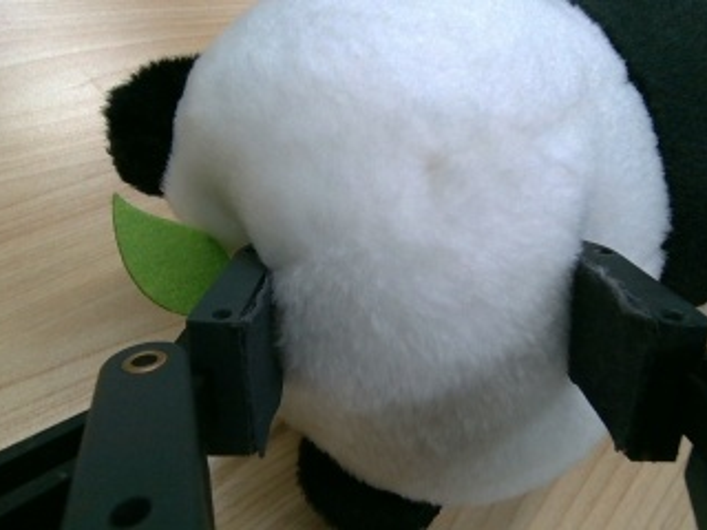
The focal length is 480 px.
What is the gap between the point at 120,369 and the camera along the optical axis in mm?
69

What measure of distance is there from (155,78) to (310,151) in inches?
2.13

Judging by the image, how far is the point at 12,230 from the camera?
0.159 metres

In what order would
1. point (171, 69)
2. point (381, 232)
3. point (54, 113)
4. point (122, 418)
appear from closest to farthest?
point (122, 418) < point (381, 232) < point (171, 69) < point (54, 113)

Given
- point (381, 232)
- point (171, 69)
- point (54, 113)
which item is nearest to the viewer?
point (381, 232)

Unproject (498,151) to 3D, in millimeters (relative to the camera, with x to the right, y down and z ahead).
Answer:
(28, -22, 91)

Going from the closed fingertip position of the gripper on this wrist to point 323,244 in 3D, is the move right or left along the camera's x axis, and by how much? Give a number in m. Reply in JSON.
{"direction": "left", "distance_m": 0.020}

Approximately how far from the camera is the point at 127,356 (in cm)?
7.3

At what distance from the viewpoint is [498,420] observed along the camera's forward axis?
3.94 inches

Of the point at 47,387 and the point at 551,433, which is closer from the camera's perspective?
the point at 551,433

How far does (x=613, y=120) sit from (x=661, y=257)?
0.042 meters

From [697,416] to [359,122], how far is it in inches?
2.85

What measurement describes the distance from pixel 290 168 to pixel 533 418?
0.245 feet

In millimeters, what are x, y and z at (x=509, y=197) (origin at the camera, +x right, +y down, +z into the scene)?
(30, -13, 91)

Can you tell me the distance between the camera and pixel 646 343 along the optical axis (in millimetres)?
66

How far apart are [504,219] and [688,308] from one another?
34 mm

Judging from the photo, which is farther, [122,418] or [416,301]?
[416,301]

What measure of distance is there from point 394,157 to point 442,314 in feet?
0.102

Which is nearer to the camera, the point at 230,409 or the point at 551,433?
the point at 230,409

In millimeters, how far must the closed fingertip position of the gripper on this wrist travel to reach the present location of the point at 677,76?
85

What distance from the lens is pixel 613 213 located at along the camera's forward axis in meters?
0.109

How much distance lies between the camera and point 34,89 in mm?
197

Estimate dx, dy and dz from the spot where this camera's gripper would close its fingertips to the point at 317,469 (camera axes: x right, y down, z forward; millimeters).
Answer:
(-24, 49, 19)

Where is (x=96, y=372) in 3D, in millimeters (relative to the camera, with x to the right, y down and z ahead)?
(-74, 31, 141)

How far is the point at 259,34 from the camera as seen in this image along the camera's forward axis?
0.321 feet

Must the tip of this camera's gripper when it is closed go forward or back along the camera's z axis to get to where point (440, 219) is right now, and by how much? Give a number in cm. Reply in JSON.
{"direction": "back", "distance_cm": 2.3}

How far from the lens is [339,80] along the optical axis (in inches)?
3.60
